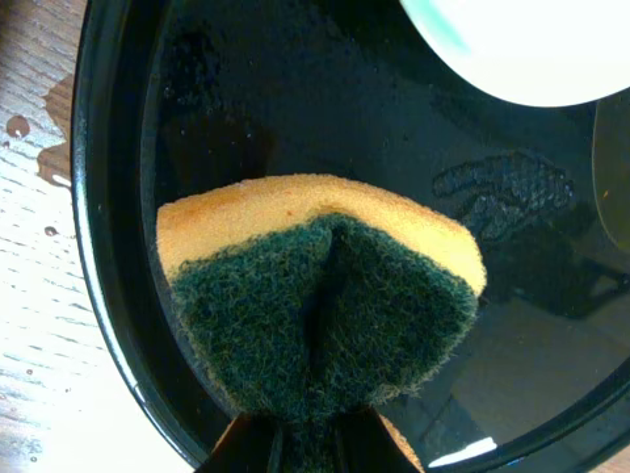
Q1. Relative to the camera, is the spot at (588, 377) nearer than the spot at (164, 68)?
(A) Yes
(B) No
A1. B

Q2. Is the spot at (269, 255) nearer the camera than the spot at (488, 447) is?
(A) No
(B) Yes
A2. B

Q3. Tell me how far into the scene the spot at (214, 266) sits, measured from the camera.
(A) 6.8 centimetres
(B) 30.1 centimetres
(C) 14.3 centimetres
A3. A

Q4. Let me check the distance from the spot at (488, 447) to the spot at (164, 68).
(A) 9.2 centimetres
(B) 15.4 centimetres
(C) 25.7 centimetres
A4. C

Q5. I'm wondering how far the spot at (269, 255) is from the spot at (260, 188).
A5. 1.7 centimetres

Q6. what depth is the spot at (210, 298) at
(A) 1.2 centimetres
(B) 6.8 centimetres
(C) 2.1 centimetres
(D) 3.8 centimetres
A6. B

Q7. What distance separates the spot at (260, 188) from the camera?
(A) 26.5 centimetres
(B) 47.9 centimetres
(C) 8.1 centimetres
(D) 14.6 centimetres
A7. C

